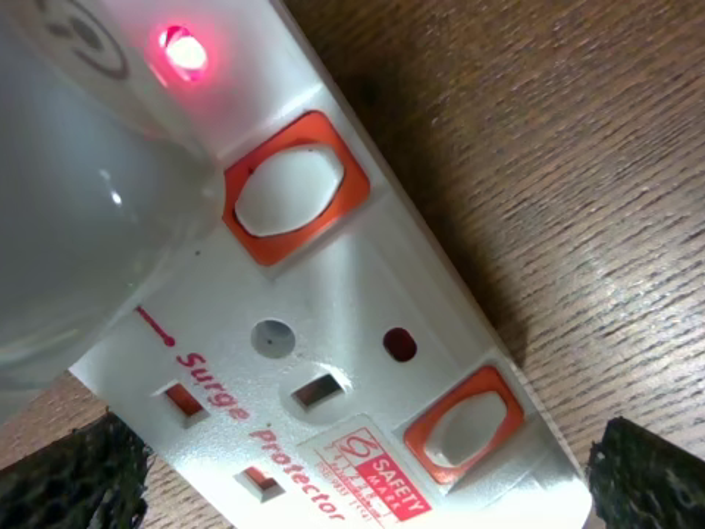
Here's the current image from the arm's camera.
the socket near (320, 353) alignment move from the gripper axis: left by 0.009 metres and up by 0.024 metres
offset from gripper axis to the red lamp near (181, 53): left by 0.027 metres and up by 0.070 metres
